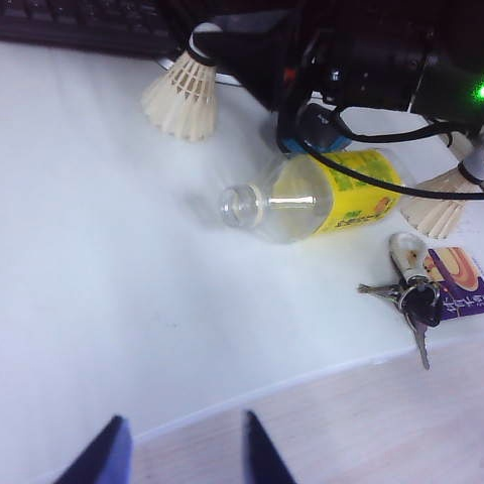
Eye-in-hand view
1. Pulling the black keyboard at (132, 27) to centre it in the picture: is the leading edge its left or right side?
right
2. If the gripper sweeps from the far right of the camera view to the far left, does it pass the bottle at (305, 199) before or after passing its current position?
before
